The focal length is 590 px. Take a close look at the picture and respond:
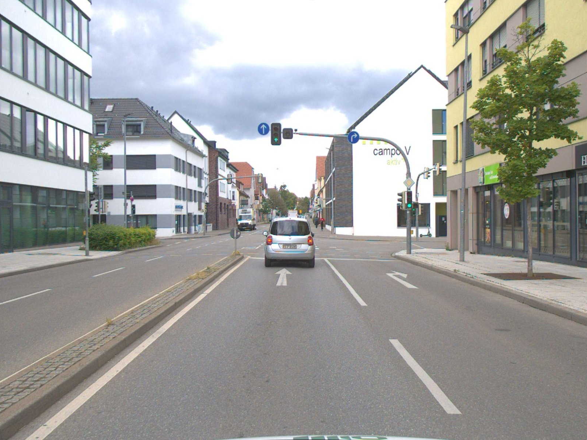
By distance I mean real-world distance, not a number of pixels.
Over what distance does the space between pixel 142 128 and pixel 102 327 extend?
171ft

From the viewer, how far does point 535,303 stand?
10883 millimetres

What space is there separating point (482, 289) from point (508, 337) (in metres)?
5.84

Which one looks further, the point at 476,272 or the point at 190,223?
the point at 190,223

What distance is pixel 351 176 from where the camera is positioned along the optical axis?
5863 cm

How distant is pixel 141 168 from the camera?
2276 inches

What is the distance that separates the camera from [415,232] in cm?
5830

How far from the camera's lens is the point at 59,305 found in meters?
10.8

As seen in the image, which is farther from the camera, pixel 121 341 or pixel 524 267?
pixel 524 267

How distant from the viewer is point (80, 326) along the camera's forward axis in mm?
8615

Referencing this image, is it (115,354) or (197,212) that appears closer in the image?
(115,354)

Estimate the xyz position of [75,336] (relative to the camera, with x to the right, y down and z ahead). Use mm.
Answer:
(-2831, 1437, 7791)

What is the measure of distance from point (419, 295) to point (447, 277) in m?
4.48

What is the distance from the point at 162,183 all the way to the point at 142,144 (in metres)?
4.08

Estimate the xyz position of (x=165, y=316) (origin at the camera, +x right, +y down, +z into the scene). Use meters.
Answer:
(-1.94, 1.40, 9.04)

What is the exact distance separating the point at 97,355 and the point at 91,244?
27.4 meters

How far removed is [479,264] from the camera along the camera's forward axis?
19211 mm

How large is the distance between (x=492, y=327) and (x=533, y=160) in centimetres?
727

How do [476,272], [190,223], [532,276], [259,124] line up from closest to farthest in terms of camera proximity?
1. [532,276]
2. [476,272]
3. [259,124]
4. [190,223]

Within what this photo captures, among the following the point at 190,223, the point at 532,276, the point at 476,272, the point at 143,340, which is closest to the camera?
the point at 143,340

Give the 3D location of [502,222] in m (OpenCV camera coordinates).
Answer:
(9.04, 0.09, 25.34)

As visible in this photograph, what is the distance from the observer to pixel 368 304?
10763 millimetres

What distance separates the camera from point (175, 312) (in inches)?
375
